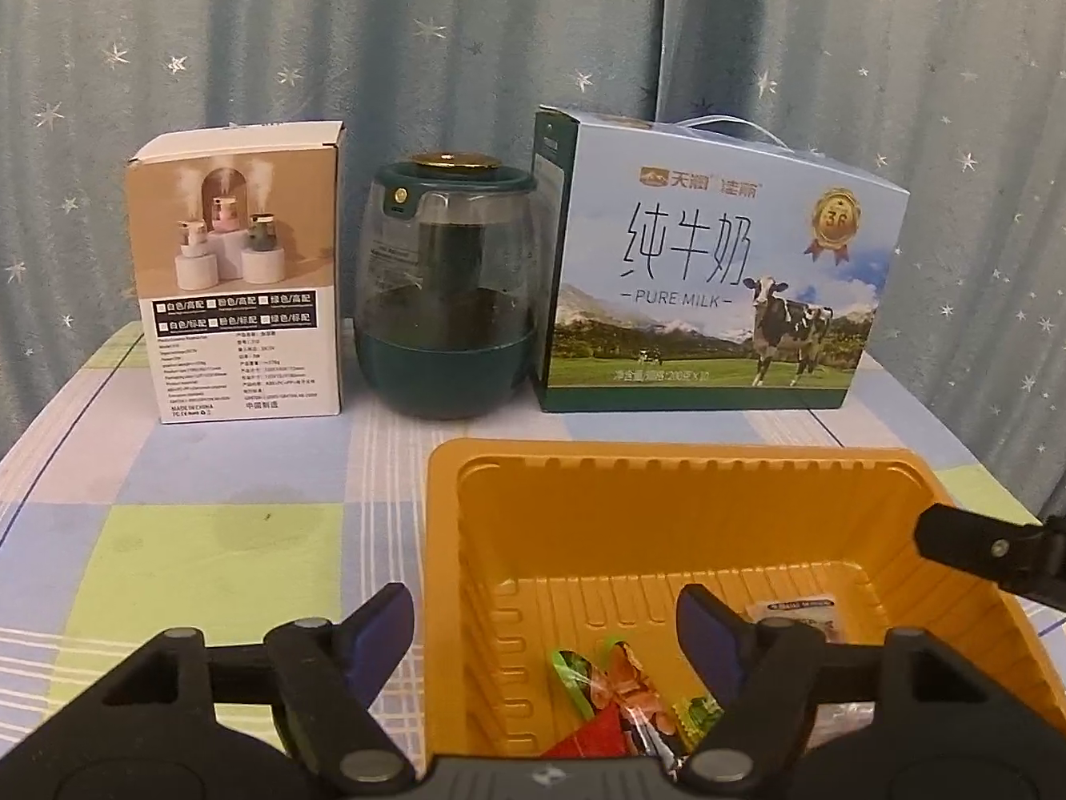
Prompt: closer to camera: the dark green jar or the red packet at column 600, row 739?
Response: The red packet is in front.

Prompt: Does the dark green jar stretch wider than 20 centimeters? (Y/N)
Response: N.

